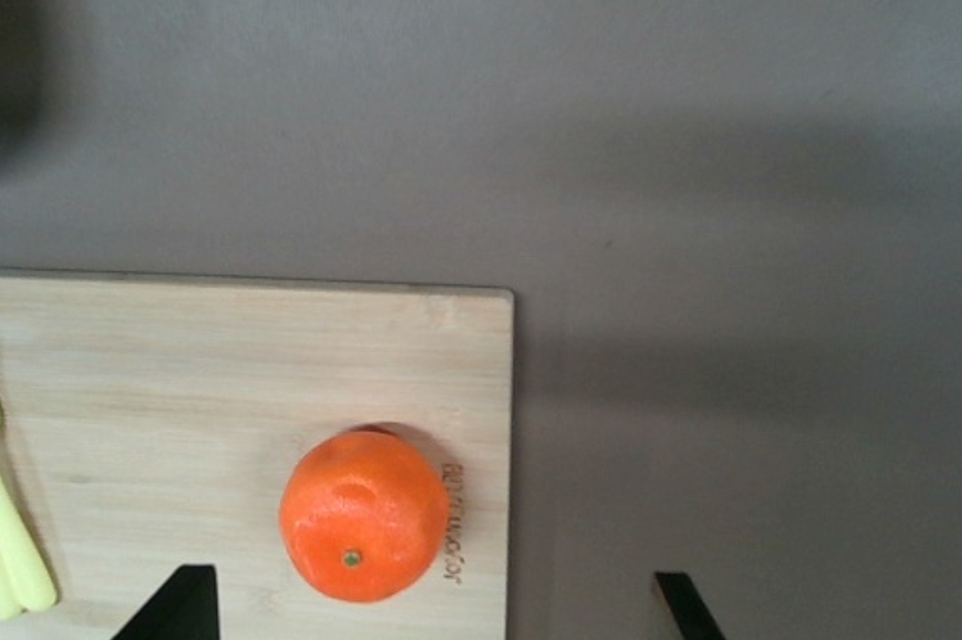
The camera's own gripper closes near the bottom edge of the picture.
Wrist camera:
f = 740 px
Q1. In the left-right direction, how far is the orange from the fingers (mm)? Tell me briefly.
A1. Just about 38 mm to the left.

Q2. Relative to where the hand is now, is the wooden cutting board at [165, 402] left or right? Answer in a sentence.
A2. That's left.

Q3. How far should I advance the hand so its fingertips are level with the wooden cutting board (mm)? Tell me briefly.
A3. The wooden cutting board: 197 mm.

